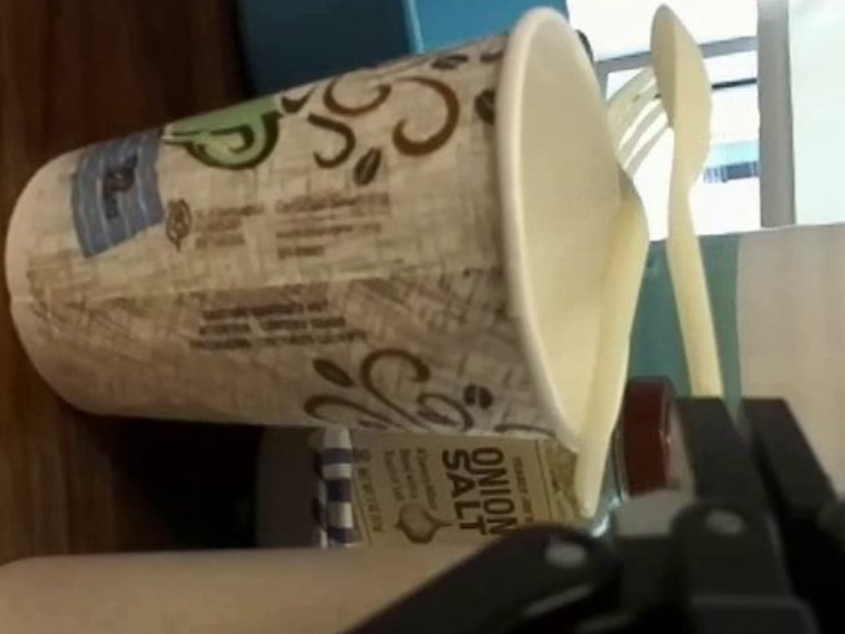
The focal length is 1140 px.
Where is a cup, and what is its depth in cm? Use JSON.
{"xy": [308, 260], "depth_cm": 21.0}
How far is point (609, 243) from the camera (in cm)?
25.6
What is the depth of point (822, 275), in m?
0.413
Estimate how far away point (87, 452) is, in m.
0.260
